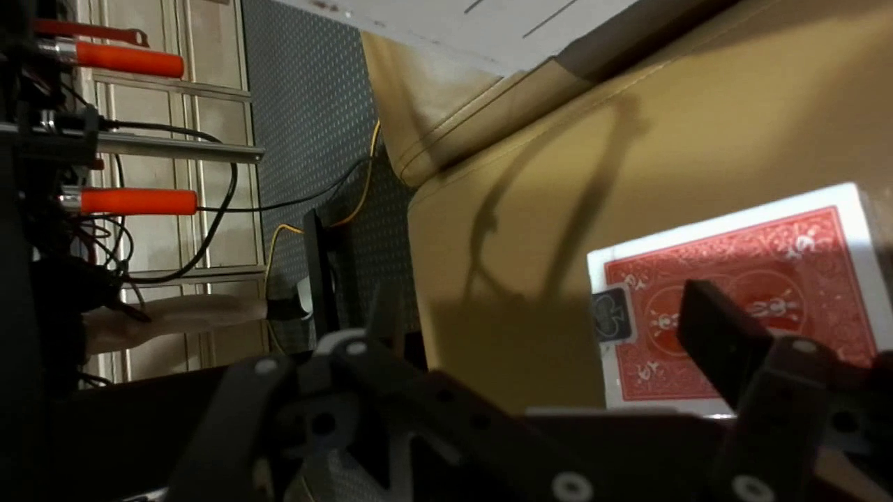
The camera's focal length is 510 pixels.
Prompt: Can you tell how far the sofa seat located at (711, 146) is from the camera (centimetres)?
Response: The sofa seat located at (711, 146) sits about 21.9 centimetres away.

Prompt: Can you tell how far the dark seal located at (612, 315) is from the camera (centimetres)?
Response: The dark seal located at (612, 315) sits about 19.9 centimetres away.

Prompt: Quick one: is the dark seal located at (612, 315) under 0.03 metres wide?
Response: yes

